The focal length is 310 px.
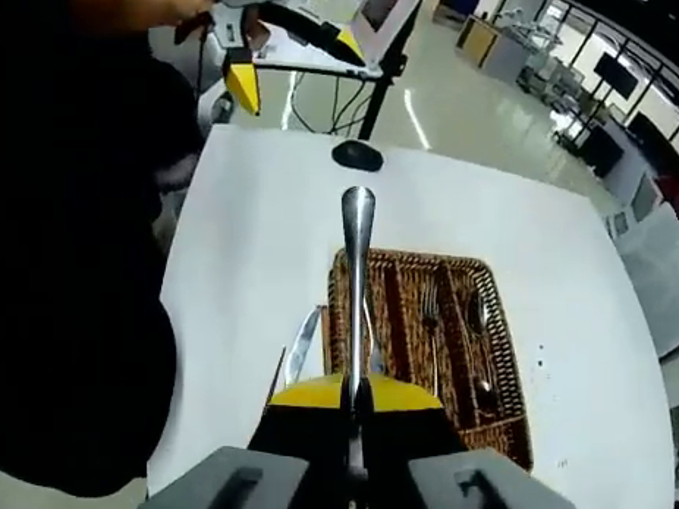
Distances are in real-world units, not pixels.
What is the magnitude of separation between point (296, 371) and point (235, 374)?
76 millimetres

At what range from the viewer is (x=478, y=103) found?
122.40 inches

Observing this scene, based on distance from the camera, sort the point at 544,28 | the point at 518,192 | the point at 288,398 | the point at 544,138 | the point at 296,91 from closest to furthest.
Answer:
the point at 288,398
the point at 518,192
the point at 296,91
the point at 544,138
the point at 544,28

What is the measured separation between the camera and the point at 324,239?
1.583 ft

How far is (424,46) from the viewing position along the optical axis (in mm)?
3970

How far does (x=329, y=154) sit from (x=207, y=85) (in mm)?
528

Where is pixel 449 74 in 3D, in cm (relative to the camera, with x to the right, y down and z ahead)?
(145.1, -239.7, 344.5)

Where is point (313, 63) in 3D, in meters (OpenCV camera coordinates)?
(-0.054, -0.368, 0.520)

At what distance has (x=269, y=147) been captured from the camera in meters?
0.573

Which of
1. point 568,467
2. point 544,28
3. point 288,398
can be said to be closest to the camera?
point 288,398

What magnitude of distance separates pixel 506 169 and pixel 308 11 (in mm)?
2669

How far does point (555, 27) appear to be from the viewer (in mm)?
3463

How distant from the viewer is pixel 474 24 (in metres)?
3.748

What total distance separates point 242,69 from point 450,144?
8.178 feet

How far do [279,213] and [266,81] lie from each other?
2.330 m

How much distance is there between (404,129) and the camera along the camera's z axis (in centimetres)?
230.3

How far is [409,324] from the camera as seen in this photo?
16.73 inches

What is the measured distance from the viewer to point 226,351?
355 millimetres

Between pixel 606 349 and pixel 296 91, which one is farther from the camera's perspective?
pixel 296 91

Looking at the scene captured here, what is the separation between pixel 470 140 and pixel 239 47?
2751mm

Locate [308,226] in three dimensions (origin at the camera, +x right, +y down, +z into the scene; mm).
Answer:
(-49, -44, 490)

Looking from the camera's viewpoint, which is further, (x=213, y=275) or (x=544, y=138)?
(x=544, y=138)

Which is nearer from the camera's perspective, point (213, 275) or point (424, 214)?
point (213, 275)
